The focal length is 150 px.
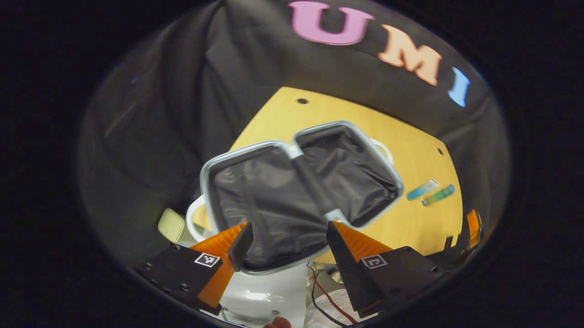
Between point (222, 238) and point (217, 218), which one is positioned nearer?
point (222, 238)

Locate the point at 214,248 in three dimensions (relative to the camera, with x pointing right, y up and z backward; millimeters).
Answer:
(-58, -69, -82)

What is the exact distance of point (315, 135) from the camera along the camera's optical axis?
390 millimetres

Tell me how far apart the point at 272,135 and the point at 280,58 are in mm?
436

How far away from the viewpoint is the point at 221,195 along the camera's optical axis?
291 millimetres

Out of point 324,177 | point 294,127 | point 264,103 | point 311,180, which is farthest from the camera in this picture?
point 264,103

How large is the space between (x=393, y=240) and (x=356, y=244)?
34.1cm

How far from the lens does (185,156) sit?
0.722m

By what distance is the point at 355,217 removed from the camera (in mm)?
311

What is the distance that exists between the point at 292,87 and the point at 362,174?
0.589 meters

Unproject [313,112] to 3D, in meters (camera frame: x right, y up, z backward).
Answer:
(0.090, 0.245, -0.547)

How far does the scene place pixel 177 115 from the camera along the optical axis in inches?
20.60

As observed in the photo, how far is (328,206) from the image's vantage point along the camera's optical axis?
0.875 feet

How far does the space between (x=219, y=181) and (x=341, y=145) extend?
0.361m

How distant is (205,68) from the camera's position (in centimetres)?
50.0

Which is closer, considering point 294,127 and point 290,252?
point 290,252

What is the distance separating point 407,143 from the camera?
0.506 metres

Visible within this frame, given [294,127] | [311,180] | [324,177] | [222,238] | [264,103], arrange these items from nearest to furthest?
[222,238] < [311,180] < [324,177] < [294,127] < [264,103]

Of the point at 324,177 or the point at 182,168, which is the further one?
the point at 182,168

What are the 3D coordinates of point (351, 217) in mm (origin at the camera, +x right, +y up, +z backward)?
(143, -140, -311)

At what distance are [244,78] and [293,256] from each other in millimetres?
875

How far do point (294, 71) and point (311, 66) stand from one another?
92mm

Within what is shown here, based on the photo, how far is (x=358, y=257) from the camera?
0.232 feet
